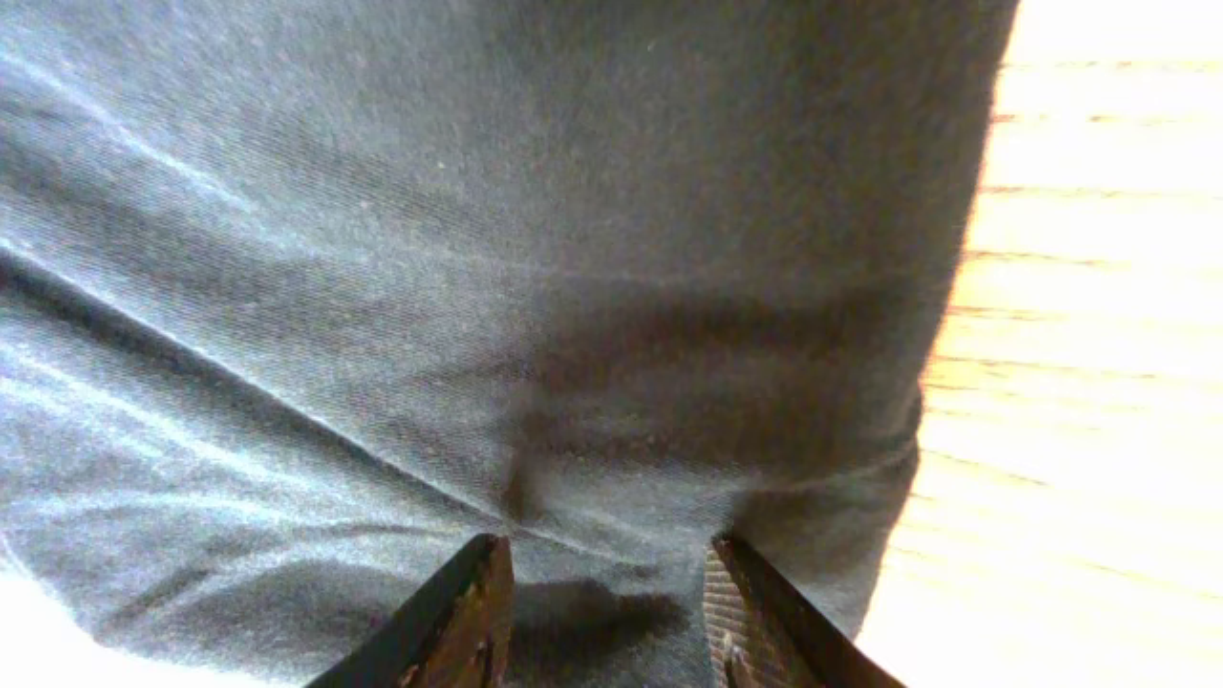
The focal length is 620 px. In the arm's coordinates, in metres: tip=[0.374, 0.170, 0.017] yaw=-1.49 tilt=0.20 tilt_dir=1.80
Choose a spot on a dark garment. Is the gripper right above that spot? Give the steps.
Dark garment: at (472, 266)
Going straight down, the gripper lands at: (626, 491)
Gap right in the picture ≈ -0.027 m
Gap up in the picture ≈ 0.040 m
Picture right, in the arm's axes = (cos(yaw), sin(yaw)) = (cos(-1.49), sin(-1.49)) = (0.081, -0.997)
Picture up, in the arm's axes = (-sin(yaw), cos(yaw)) = (0.997, 0.081)
Move = gap right · picture right + gap up · picture up = -0.027 · (0.081, -0.997) + 0.040 · (0.997, 0.081) = (0.038, 0.030) m
Goal = tip + move = (0.374, 0.170) + (0.038, 0.030) = (0.412, 0.200) m
Distance to move = √(0.038² + 0.030²) = 0.048 m
Lined up (within 0.02 m)? 0.048 ≥ 0.02, so no
